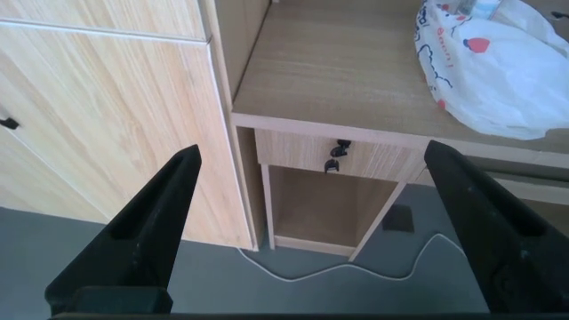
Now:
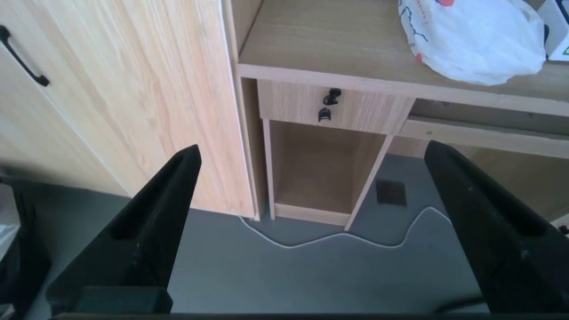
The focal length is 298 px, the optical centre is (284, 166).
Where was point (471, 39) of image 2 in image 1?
[508, 92]
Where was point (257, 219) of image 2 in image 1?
[256, 250]
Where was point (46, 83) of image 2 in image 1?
[15, 125]
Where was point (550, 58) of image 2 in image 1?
out of view
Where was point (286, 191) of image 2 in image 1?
[287, 222]
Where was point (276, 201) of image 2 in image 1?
[276, 234]
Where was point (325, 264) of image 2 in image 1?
[329, 299]
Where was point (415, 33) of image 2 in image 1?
[437, 77]
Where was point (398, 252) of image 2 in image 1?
[406, 284]
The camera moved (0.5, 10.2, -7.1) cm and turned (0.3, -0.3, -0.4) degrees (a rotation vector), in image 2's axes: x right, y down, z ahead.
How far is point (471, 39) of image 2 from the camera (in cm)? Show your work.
In image 1: (508, 92)
Lens distortion: small
With the camera's turn undone = (508, 92) rotated by (-0.3, 0.3, 0.4) degrees = (511, 95)
Disparity in y = 95 - 39 = 56 px
Pixels from centre = 95 - 166 = -71 px
Depth = (focal length * move down - pixels from centre * move ahead) / disparity = (298 * 10.2 - (-71) * (-7.1)) / 56 = (3039.6 - 504.1) / 56 = 2535.5 / 56 = 45.3 cm
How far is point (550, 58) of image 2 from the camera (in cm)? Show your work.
In image 1: out of view, so can't triangulate
Estimated depth: about 53.8 cm
